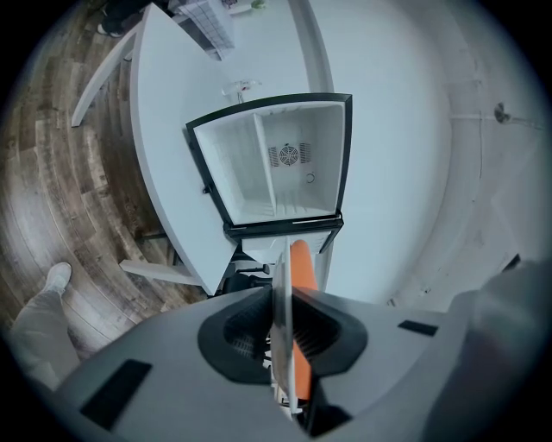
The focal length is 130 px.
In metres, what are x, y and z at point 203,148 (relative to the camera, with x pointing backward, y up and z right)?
(-0.326, 0.223, -0.219)

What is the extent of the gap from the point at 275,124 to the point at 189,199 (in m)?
0.42

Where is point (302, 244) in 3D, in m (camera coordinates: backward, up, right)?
(-0.158, -0.027, 0.032)

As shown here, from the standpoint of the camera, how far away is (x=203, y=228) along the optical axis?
40.2 cm

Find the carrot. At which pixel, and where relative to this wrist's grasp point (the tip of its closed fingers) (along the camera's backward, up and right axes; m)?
[301,272], offset (-0.025, 0.000, 0.019)

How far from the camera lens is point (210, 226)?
0.44 meters

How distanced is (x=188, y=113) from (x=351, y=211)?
50.82 inches

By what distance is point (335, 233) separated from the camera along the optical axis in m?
0.53

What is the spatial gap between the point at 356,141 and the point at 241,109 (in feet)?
3.15

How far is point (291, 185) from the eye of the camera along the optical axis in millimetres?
630

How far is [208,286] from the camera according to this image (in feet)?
1.24

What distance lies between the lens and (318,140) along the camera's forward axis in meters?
0.48

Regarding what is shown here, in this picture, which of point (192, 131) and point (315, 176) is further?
point (315, 176)

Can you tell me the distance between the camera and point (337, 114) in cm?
27.5

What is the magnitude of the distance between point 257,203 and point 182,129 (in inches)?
16.32

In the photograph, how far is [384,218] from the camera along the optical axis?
1117 mm

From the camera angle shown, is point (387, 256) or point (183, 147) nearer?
point (183, 147)

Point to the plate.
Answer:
(281, 321)
